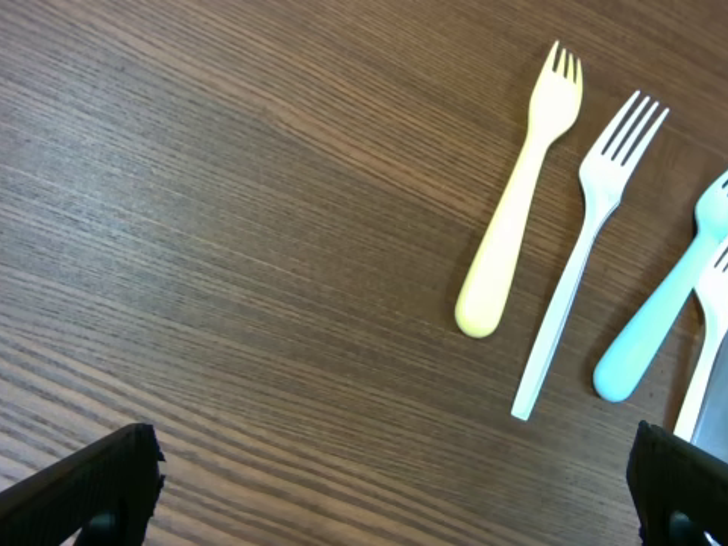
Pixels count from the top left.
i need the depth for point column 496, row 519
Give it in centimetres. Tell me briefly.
22 centimetres.

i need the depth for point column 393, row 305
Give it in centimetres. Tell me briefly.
22 centimetres.

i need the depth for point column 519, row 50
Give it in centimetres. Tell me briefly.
25 centimetres.

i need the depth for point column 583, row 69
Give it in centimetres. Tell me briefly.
26 centimetres.

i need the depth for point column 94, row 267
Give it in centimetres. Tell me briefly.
20 centimetres.

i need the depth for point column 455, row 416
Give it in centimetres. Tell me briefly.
22 centimetres.

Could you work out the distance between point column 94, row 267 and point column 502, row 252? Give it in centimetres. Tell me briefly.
Approximately 17 centimetres.

